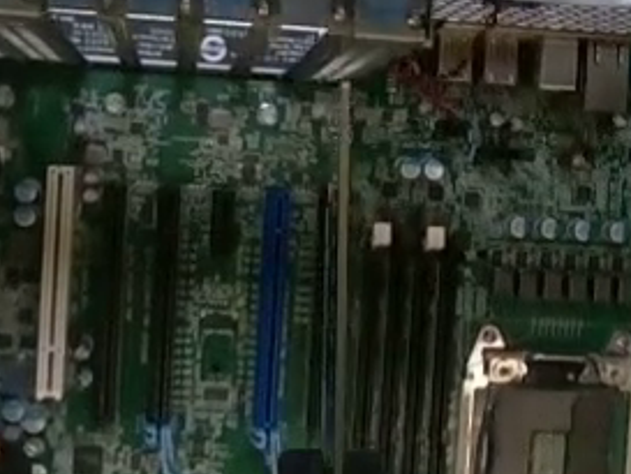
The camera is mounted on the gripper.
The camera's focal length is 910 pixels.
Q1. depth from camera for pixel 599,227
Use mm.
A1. Depth: 375 mm.

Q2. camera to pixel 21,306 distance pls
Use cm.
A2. About 34.2 cm.

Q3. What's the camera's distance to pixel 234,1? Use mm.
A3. That's 234 mm.

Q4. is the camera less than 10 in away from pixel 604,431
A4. No

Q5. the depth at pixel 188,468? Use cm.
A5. That's 35.6 cm.

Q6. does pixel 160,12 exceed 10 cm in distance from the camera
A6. Yes

